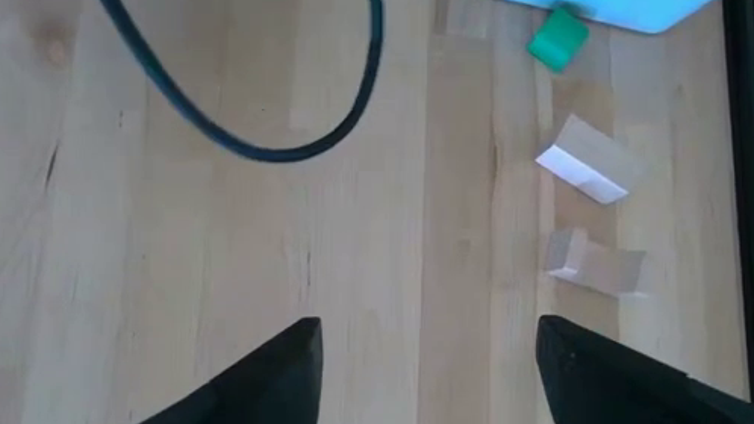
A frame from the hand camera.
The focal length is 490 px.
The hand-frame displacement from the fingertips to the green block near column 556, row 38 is 0.116 m to the right, 0.081 m up and 0.289 m forward.
